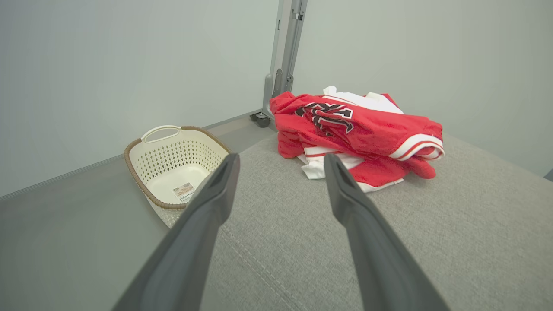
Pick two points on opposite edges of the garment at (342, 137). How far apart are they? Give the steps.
Physical size ≈ 21.7 cm
Edges: (278, 128), (444, 152)
Size in pixels = √((444 − 278)² + (152 − 128)²) = 168 px
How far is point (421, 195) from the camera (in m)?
0.264
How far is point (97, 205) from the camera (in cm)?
54.8
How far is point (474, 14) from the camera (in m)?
0.542
